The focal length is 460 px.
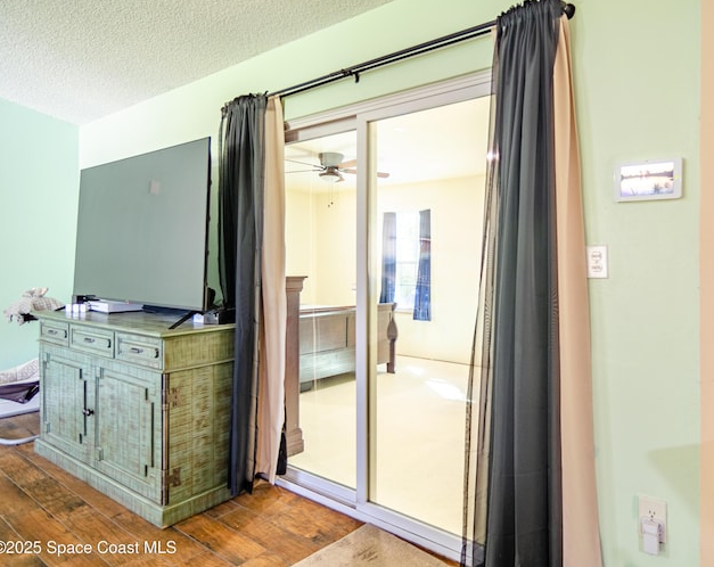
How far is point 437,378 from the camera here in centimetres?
270

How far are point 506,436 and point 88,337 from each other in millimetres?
2374

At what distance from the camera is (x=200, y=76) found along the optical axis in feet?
10.5

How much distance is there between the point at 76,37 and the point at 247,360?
84.4 inches

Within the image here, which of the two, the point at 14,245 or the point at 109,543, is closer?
the point at 109,543

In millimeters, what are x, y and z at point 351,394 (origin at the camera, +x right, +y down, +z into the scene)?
(-36, 707, 2945)

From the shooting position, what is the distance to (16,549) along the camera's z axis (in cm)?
210

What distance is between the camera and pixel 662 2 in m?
1.57

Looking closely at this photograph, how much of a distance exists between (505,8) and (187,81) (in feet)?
7.55

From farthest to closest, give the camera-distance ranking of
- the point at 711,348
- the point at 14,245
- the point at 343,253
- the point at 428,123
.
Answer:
the point at 14,245, the point at 343,253, the point at 428,123, the point at 711,348

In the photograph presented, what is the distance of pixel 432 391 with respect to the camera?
269 cm

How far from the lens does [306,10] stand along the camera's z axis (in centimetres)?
233

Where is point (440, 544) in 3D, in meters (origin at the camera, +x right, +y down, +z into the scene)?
(0.38, 1.18, 2.09)

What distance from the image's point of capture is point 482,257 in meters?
1.85

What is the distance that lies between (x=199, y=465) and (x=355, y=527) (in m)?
0.88

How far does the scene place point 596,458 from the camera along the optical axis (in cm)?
169

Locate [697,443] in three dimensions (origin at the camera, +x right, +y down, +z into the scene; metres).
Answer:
(1.12, 0.53, 1.52)

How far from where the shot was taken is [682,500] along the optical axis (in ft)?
5.08

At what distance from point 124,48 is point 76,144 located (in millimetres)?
2183

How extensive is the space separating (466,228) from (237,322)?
134cm

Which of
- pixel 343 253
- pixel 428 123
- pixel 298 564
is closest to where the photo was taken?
pixel 298 564

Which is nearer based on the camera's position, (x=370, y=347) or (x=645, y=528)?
(x=645, y=528)

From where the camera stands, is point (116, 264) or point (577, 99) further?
point (116, 264)
